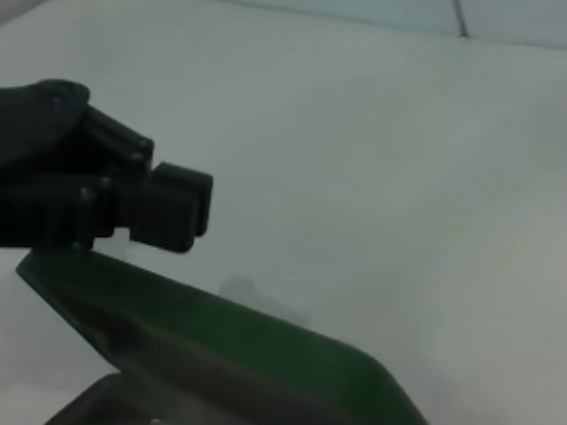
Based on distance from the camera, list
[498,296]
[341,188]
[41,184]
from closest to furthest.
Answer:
1. [41,184]
2. [498,296]
3. [341,188]

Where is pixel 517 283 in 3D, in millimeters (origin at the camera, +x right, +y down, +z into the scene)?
(87, 26, 435)

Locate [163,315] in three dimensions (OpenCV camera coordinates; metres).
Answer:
(-0.035, 0.030, 0.343)

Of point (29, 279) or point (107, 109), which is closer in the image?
point (29, 279)

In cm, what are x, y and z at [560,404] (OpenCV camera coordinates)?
(8.7, 6.1, 37.5)

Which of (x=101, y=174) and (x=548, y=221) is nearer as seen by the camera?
(x=101, y=174)

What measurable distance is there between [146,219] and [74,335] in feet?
0.483

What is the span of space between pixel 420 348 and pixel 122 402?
0.107 meters

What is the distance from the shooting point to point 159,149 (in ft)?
2.051

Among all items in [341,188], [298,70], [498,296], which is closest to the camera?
[498,296]

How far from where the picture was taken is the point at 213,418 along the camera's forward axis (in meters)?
0.385

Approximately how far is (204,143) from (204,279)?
0.429 feet

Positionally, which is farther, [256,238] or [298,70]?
[298,70]

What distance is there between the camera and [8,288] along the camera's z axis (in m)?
0.539

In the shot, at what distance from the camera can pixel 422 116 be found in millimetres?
572

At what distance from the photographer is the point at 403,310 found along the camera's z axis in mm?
441

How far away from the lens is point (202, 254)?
51.8 centimetres

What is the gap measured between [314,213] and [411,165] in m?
0.052

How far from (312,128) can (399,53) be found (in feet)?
0.272

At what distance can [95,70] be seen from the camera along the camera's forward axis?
75.7 centimetres

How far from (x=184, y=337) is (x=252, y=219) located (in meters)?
0.200

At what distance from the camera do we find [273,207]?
536mm

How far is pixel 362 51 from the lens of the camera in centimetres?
66.0
